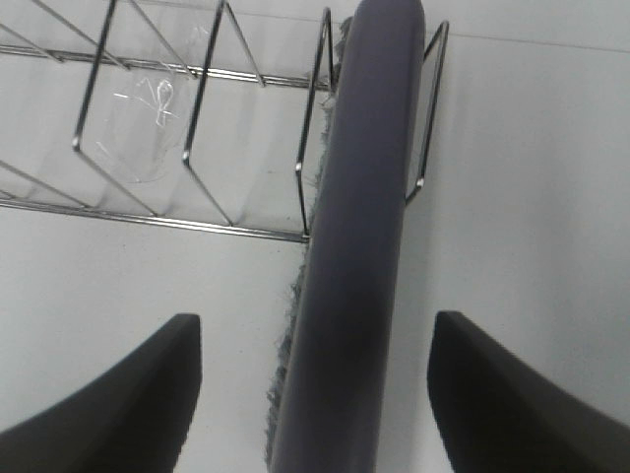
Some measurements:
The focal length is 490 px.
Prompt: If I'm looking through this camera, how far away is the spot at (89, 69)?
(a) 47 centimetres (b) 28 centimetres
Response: (b) 28 centimetres

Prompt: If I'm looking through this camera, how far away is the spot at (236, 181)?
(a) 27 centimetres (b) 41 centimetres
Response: (a) 27 centimetres

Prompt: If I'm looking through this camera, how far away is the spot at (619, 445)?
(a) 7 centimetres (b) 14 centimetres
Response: (a) 7 centimetres

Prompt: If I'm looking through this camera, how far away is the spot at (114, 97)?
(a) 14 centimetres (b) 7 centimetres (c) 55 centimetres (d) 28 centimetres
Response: (d) 28 centimetres

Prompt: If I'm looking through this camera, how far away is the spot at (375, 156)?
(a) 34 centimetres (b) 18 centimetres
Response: (b) 18 centimetres

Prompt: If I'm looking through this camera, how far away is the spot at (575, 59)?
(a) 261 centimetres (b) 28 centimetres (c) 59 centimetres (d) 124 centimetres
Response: (b) 28 centimetres

